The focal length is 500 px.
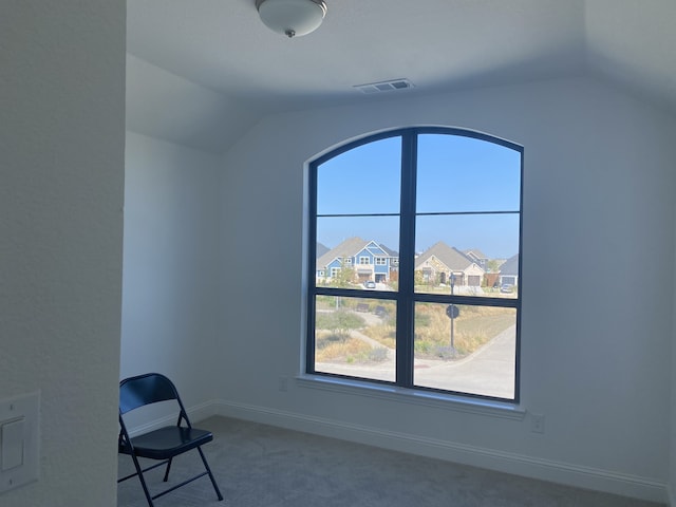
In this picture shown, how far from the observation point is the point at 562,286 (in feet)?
11.0

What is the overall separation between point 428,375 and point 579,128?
206 cm

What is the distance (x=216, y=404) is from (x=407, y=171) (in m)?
2.65

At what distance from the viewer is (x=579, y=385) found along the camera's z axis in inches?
129

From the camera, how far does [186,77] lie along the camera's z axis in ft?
11.5

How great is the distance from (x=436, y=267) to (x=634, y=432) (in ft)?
5.42

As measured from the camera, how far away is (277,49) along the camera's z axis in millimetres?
2930

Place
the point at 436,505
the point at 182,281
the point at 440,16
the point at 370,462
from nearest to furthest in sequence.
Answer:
the point at 440,16 → the point at 436,505 → the point at 370,462 → the point at 182,281

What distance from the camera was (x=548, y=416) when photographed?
3361 millimetres

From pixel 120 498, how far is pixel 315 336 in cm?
185

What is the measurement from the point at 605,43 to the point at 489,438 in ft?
8.45

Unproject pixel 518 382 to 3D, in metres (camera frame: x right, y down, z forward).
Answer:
(1.28, 0.92, 3.56)

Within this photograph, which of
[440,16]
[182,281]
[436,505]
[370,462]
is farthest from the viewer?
[182,281]

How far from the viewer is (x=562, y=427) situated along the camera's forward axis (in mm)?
3324

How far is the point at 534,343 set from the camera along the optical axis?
3.42 meters

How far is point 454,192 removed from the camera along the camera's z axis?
3.81 metres

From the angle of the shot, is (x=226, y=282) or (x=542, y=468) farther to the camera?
(x=226, y=282)

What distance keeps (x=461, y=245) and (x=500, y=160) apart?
26.9 inches

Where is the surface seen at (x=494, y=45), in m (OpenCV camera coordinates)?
(0.88, -1.17, 2.83)

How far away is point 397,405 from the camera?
3830mm

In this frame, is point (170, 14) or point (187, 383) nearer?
point (170, 14)

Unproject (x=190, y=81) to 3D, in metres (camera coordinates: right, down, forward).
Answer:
(-1.05, -1.22, 3.57)

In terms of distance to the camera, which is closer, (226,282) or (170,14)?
(170,14)
